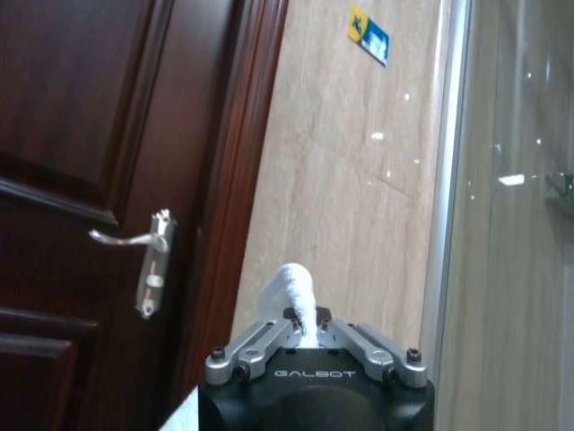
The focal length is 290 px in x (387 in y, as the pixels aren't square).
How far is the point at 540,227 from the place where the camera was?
1154mm

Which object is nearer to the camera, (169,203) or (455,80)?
(169,203)

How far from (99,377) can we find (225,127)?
37.8 centimetres

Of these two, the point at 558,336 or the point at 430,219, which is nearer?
the point at 430,219

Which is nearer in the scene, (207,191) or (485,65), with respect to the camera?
(207,191)

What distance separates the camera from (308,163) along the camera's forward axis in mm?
587

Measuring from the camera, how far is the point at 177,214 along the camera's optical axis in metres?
0.552

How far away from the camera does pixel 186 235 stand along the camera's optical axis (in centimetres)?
54.3

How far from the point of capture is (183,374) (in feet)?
1.455

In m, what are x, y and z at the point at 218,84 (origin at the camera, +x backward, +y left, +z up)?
(-0.590, 0.144, 0.205)

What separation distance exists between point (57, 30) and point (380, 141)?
2.098ft

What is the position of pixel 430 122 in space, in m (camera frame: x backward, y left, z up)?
(-0.789, -0.381, 0.198)

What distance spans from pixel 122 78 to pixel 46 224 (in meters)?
0.221

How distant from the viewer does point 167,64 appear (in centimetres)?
55.8

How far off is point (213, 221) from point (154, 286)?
0.147 meters

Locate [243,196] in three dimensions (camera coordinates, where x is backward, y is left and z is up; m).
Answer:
(-0.498, 0.079, 0.030)

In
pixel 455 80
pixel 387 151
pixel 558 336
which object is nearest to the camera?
pixel 387 151

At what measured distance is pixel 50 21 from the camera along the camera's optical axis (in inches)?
18.66

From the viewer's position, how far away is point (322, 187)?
1.972 ft

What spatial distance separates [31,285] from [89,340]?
103mm

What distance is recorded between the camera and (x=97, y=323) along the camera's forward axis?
1.591ft

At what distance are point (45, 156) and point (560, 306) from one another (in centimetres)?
168.2

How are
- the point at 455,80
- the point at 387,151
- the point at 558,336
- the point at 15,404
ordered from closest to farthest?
the point at 15,404, the point at 387,151, the point at 455,80, the point at 558,336
